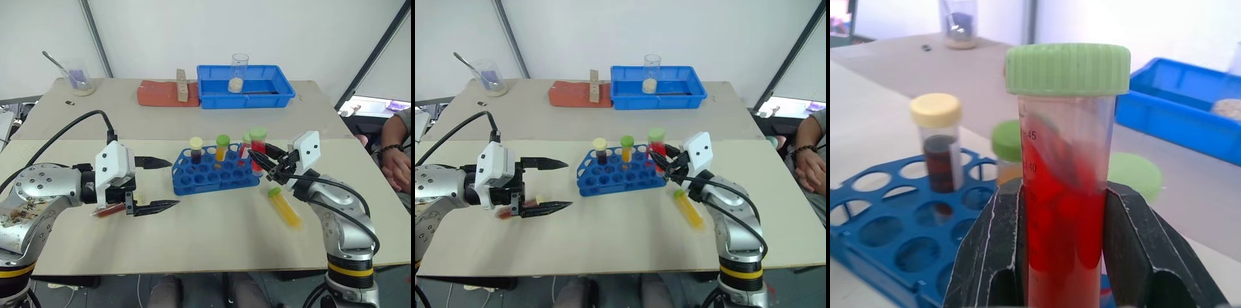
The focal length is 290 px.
| depth at the red tube @ x=1064, y=201 (cm) | 7.7 |
| camera-to-pixel x=960, y=37 distance (cm) | 72.5 |
| range to pixel x=1072, y=129 (cm) | 7.2 |
| pixel x=1147, y=172 distance from lens (cm) | 15.7 |
| distance pixel x=1147, y=172 to the red tube @ x=1064, y=201 (cm) | 9.5 |
